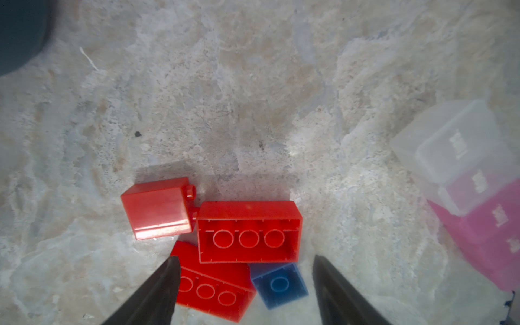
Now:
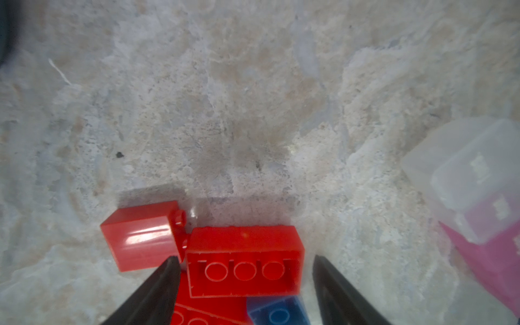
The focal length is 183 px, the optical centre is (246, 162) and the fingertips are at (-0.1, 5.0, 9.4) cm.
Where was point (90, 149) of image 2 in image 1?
[112, 129]
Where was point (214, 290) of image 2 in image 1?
[221, 256]
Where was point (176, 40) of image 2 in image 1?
[190, 31]
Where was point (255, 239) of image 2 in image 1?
[258, 209]
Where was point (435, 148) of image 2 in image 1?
[420, 128]
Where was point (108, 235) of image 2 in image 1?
[126, 206]
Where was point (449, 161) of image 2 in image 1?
[430, 138]
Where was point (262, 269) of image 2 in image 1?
[264, 237]
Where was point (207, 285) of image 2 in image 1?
[215, 251]
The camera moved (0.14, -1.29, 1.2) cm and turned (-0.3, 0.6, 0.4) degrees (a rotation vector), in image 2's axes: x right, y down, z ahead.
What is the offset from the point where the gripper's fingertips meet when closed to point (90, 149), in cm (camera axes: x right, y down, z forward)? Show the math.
Same point in image 1: (112, 129)
Lens distortion: small
Corrected for the turn = (112, 129) rotated by (0.3, -0.6, -0.4) degrees = (109, 129)
Parallax in y = 129 − 149 = -20 px
Pixels from centre = 129 − 162 = -33 px
Depth = (focal length × move down − pixels from centre × move ahead) ÷ parallax = (183 × (-1.29) − (-33) × 1.2) ÷ (-20) = (-236.07 − (-39.6)) ÷ (-20) = -196.47 ÷ (-20) = 9.8 cm
Right of the camera = (x − centre x) × depth ÷ focal length = (90 − 246) × 9.8 ÷ 183 = -8.4 cm
Down from the camera = (y − centre y) × depth ÷ focal length = (149 − 162) × 9.8 ÷ 183 = -0.7 cm
From the fingertips = (right, down, depth) − fingertips = (-8.4, -0.7, 9.8) − (-0.1, 5.0, 9.4) = (-8.3, -5.7, 0.4) cm
Would the fingertips close on that exact spot? no
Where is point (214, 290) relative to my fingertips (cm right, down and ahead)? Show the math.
Same point in image 1: (221, 256)
Lens distortion: small
Corrected for the turn = (221, 256) rotated by (0.3, -0.6, -0.4) degrees = (220, 255)
Parallax in y = 255 − 290 = -35 px
Pixels from centre = 255 − 162 = 93 px
Depth = (focal length × move down − pixels from centre × move ahead) ÷ parallax = (183 × (-1.29) − 93 × 1.2) ÷ (-35) = (-236.07 − 111.6) ÷ (-35) = -347.67 ÷ (-35) = 9.9 cm
Right of the camera ≈ -1.7 cm
Down from the camera ≈ 6.5 cm
From the fingertips = (right, down, depth) − fingertips = (-1.7, 6.5, 9.9) − (-0.1, 5.0, 9.4) = (-1.6, 1.5, 0.5) cm
Would the fingertips close on that exact spot? maybe
